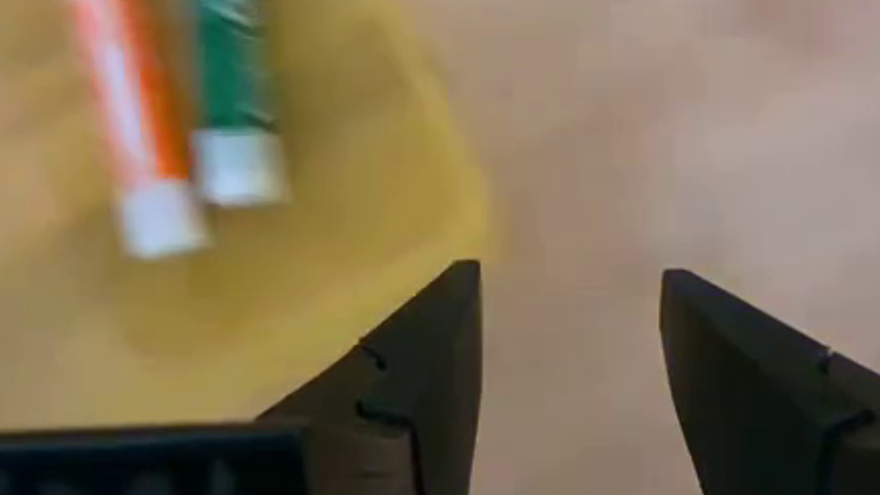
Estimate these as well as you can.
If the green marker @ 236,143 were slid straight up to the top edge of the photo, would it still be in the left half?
yes
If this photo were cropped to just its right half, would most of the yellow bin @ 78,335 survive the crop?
no
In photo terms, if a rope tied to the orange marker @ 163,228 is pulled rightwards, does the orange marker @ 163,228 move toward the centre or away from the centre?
toward the centre
